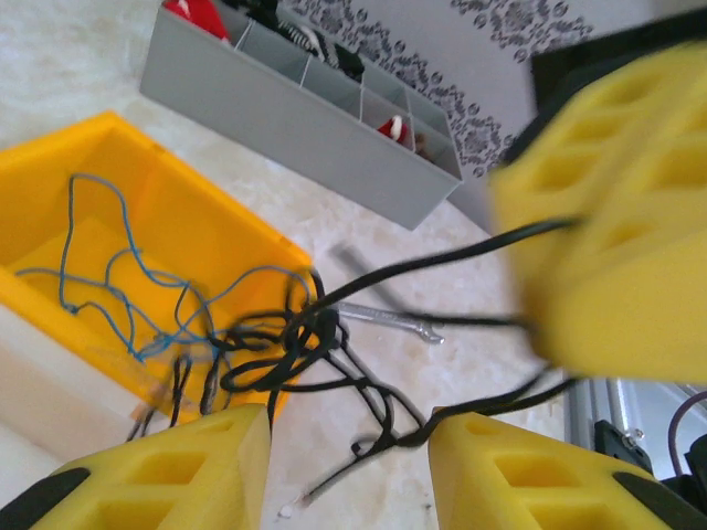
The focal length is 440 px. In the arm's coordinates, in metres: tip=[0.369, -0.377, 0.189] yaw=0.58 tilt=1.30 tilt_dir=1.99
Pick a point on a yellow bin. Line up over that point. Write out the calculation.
Yellow bin: at (194, 234)
Spot straight below the gripper: (349, 427)
Error right in the picture ≈ -0.041 m
Error up in the picture ≈ 0.161 m
Picture right, in the arm's axes = (cos(yaw), sin(yaw)) = (cos(0.58), sin(0.58)) = (0.836, 0.548)
Picture up, in the arm's axes = (-sin(yaw), cos(yaw)) = (-0.548, 0.836)
Move = error right × picture right + error up × picture up = -0.041 × (0.836, 0.548) + 0.161 × (-0.548, 0.836) = (-0.123, 0.112) m
New position = tip + move = (0.369, -0.377) + (-0.123, 0.112) = (0.246, -0.265) m
Length of the move = √((-0.123)² + 0.112²) = 0.166 m
Lined up to begin with (within 0.02 m)? 0.166 ≥ 0.02, so no
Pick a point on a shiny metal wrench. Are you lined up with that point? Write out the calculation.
Shiny metal wrench: at (365, 314)
Spot straight below the gripper: (349, 427)
Error right in the picture ≈ 0.108 m
Error up in the picture ≈ 0.191 m
Picture right, in the arm's axes = (cos(yaw), sin(yaw)) = (cos(0.58), sin(0.58)) = (0.836, 0.548)
Picture up, in the arm's axes = (-sin(yaw), cos(yaw)) = (-0.548, 0.836)
Move = error right × picture right + error up × picture up = 0.108 × (0.836, 0.548) + 0.191 × (-0.548, 0.836) = (-0.014, 0.219) m
New position = tip + move = (0.369, -0.377) + (-0.014, 0.219) = (0.355, -0.158) m
Length of the move = √((-0.014)² + 0.219²) = 0.219 m
Lined up (within 0.02 m)? 0.219 ≥ 0.02, so no
